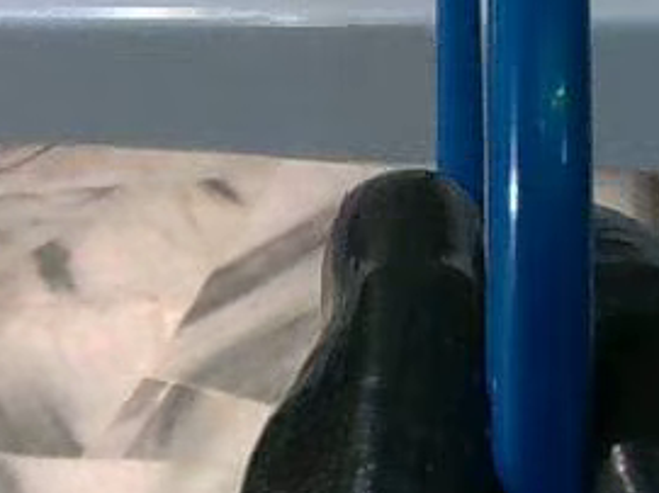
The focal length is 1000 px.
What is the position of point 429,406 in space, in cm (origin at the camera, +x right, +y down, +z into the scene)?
(0.6, 1.0, 6.2)

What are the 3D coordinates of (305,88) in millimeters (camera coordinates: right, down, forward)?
(-6, -42, 260)

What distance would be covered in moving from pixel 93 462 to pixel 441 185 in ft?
3.825

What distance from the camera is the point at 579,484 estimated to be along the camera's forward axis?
6.0 cm

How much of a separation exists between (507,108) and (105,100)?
0.799 ft

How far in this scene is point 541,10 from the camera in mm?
62

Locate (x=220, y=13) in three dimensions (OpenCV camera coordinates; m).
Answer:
(-0.028, -0.062, 0.261)

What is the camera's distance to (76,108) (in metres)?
0.297

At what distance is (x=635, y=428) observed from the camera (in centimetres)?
6.1

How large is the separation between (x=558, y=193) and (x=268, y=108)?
213 millimetres

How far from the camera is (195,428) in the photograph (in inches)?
46.88

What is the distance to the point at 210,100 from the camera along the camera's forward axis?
10.84 inches

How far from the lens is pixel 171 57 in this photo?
0.897ft

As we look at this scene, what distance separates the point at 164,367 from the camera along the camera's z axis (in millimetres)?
1284

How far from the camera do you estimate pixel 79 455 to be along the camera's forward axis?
120.7cm
